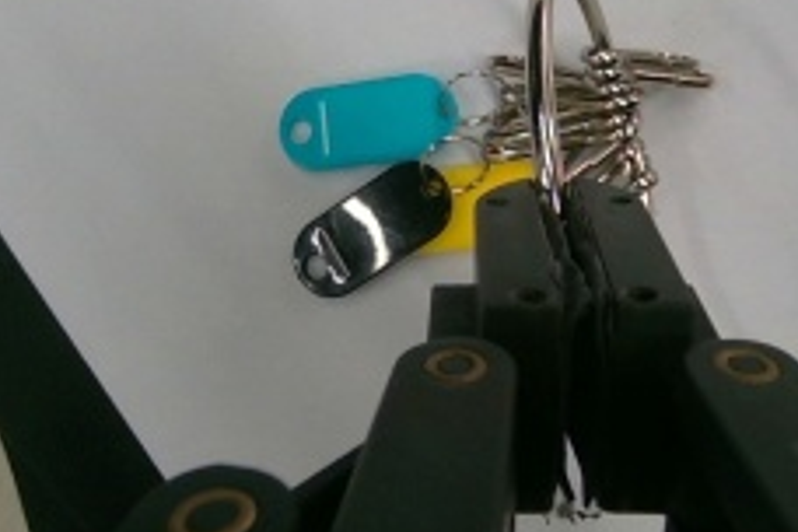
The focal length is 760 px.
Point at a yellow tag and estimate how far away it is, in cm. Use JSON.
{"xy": [446, 243], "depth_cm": 20.0}
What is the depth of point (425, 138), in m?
0.19
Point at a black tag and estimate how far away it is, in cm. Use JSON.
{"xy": [390, 218], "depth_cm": 19.8}
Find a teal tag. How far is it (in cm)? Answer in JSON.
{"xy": [369, 120], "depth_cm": 19.5}
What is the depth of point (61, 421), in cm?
29.6
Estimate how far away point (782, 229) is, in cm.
19.8
